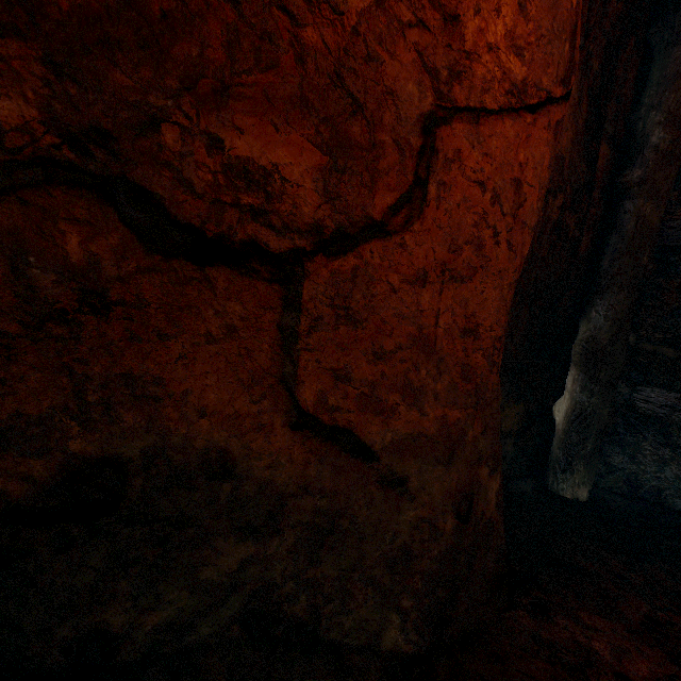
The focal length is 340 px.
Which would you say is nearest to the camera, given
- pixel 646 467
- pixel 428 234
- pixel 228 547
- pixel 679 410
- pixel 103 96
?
pixel 103 96

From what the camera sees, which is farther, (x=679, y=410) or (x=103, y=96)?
(x=679, y=410)

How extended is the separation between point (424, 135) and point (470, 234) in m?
0.46

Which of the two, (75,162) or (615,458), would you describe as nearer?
(75,162)

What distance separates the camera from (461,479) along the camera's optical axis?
1415 mm

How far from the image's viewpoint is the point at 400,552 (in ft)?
4.17

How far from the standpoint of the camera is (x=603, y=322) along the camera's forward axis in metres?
2.79

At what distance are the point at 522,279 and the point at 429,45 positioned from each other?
183cm

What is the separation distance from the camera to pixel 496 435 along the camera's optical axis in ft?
5.21

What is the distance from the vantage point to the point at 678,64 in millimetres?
2598

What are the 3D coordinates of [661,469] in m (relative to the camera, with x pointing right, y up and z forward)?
(2.94, -1.19, 3.12)

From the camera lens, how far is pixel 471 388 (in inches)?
61.4

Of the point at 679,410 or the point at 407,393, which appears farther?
the point at 679,410

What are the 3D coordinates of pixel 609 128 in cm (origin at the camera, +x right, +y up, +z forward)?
(225, 178, 286)

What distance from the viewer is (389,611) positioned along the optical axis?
1.24 meters

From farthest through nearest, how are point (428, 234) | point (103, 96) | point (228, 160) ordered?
point (428, 234), point (228, 160), point (103, 96)

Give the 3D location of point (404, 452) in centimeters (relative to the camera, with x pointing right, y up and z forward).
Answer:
(25, -44, 133)

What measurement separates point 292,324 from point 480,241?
0.96m

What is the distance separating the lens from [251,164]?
109 centimetres

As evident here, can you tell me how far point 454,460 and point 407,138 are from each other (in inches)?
50.5

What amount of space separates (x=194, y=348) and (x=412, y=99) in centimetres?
118

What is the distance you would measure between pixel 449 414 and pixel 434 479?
273mm

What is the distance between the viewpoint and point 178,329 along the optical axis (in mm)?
1066
